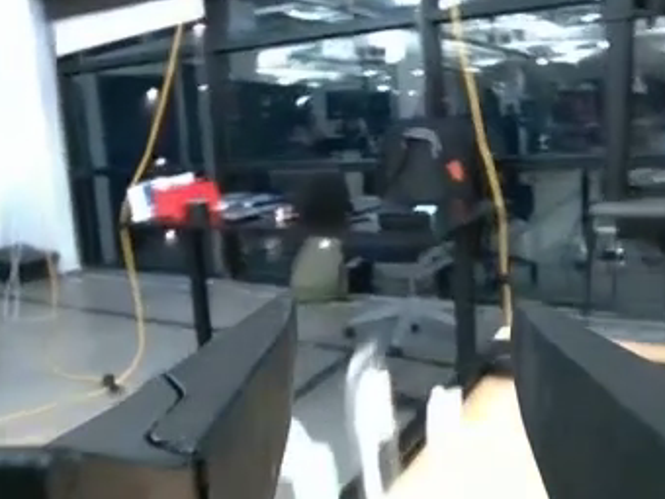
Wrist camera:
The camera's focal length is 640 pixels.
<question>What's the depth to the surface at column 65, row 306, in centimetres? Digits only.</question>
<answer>419.5</answer>
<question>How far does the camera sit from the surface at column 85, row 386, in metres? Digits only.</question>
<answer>2.937</answer>
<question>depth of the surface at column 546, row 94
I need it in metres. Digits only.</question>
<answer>3.486</answer>
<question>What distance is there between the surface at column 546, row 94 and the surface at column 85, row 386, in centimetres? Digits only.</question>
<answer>282.2</answer>
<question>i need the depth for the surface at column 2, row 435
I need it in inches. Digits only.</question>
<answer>99.0</answer>
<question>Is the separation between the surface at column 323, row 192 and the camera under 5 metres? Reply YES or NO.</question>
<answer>YES</answer>
